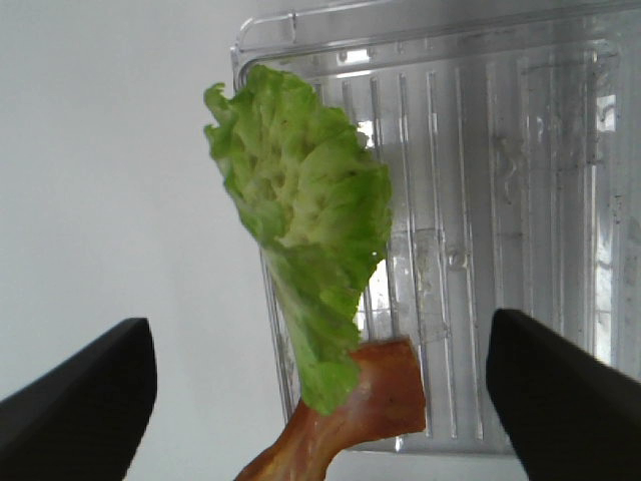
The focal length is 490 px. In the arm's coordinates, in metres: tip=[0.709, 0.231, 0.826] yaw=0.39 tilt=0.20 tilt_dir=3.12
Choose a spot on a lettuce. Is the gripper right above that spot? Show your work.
Lettuce: at (310, 192)
Spot straight below the gripper: (325, 327)
Offset right in the picture ≈ -0.016 m
Offset up in the picture ≈ 0.023 m
Picture right, in the arm's axes = (cos(yaw), sin(yaw)) = (cos(0.39), sin(0.39)) = (0.925, 0.380)
Picture up, in the arm's axes = (-sin(yaw), cos(yaw)) = (-0.380, 0.925)
Move = offset right · picture right + offset up · picture up = -0.016 · (0.925, 0.380) + 0.023 · (-0.380, 0.925) = (-0.024, 0.015) m
Goal = tip + move = (0.709, 0.231) + (-0.024, 0.015) = (0.685, 0.246) m
Distance to move = √((-0.024)² + 0.015²) = 0.028 m
Lined up (within 0.02 m)? 0.028 ≥ 0.02, so no
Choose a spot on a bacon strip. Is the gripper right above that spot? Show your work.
Bacon strip: at (386, 406)
Spot straight below the gripper: (325, 327)
Offset right in the picture ≈ 0.018 m
Offset up in the picture ≈ -0.074 m
Picture right, in the arm's axes = (cos(yaw), sin(yaw)) = (cos(0.39), sin(0.39)) = (0.925, 0.380)
Picture up, in the arm's axes = (-sin(yaw), cos(yaw)) = (-0.380, 0.925)
Move = offset right · picture right + offset up · picture up = 0.018 · (0.925, 0.380) + (-0.074) · (-0.380, 0.925) = (0.045, -0.062) m
Goal = tip + move = (0.709, 0.231) + (0.045, -0.062) = (0.754, 0.169) m
Distance to move = √(0.045² + (-0.062)²) = 0.077 m
Lined up (within 0.02 m)? 0.077 ≥ 0.02, so no
